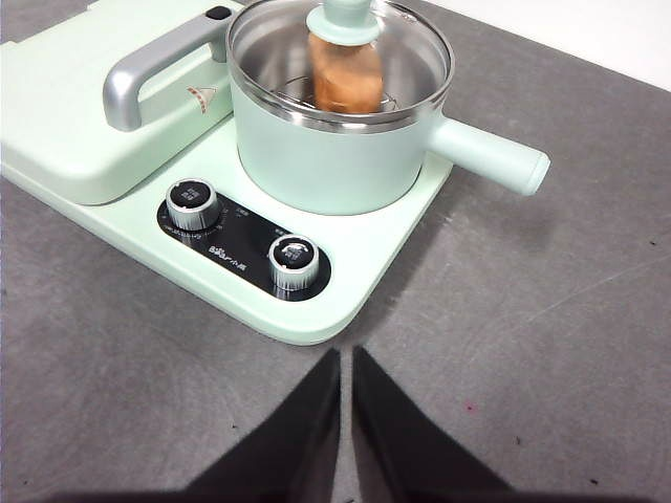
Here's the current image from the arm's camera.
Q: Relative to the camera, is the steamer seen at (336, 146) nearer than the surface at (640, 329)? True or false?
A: true
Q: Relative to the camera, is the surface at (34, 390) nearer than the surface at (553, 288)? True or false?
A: true
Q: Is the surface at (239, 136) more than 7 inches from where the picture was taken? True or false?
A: true
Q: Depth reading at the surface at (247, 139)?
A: That's 13.2 inches.
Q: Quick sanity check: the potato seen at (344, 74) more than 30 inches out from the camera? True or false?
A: false
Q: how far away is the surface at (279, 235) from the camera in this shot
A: Close to 13.1 inches.
